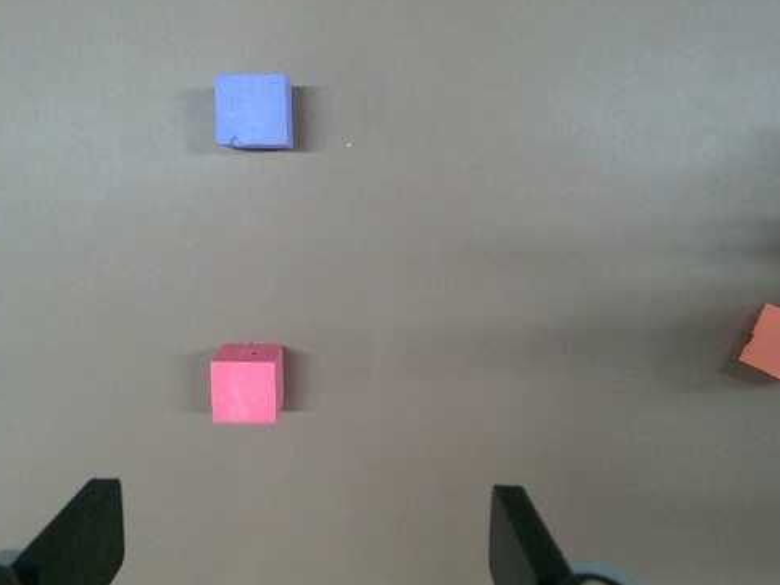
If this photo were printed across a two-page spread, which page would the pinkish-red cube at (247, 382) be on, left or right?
left

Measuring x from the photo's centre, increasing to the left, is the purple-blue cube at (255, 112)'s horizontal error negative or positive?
positive

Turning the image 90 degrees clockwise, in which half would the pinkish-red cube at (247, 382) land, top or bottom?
top

